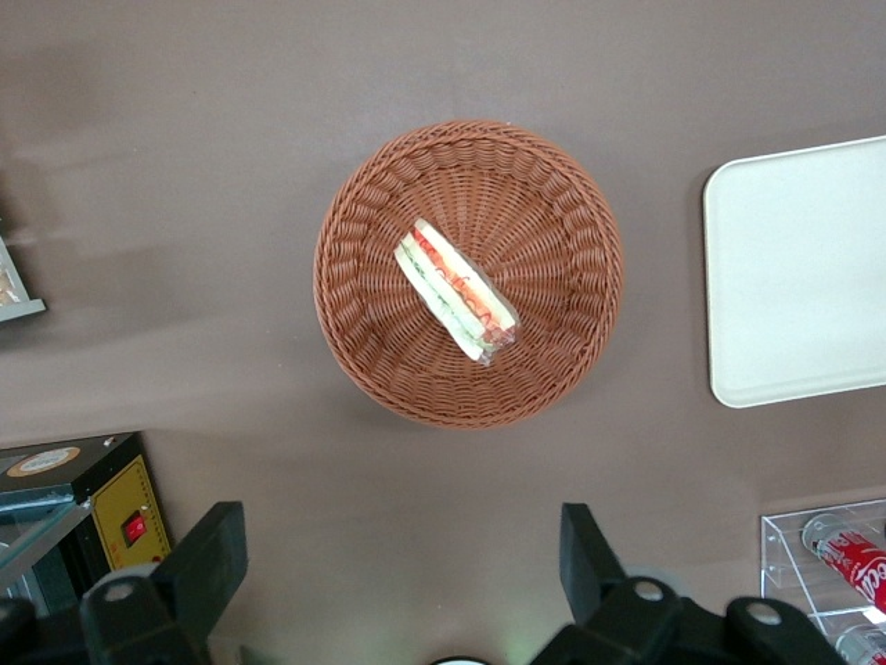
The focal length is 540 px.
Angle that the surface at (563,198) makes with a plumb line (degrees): 27°
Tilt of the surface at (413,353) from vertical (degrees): 89°
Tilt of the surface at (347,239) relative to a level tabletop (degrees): 62°
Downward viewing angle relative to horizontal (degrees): 76°
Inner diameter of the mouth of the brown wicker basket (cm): 27.1 centimeters
